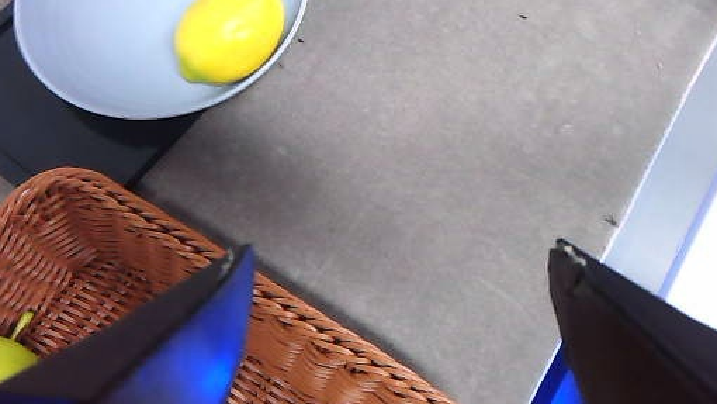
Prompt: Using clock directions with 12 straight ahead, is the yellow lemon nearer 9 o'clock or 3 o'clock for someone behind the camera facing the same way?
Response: 9 o'clock

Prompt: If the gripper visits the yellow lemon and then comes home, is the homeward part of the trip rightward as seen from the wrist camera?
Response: yes

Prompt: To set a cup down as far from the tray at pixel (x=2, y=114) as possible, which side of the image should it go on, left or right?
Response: right

